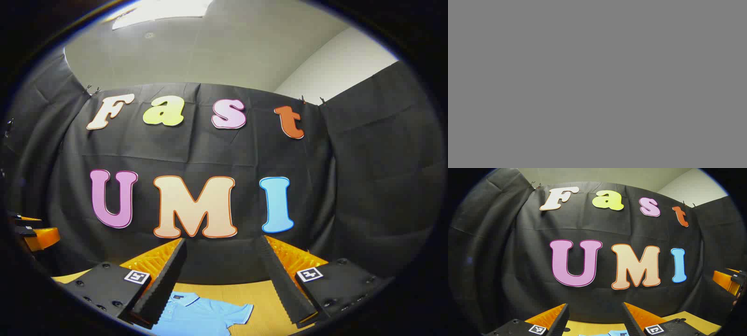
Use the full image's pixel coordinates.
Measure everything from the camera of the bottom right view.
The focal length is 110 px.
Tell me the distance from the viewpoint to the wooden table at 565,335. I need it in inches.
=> Roughly 14.4 inches.
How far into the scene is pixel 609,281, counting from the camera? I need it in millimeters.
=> Roughly 542 millimeters.
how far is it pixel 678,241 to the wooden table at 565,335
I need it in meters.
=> Somewhere around 1.036 meters.
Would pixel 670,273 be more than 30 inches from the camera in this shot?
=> No
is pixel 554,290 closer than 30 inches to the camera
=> Yes
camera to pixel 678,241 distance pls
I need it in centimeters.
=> 60.7 centimeters from the camera.
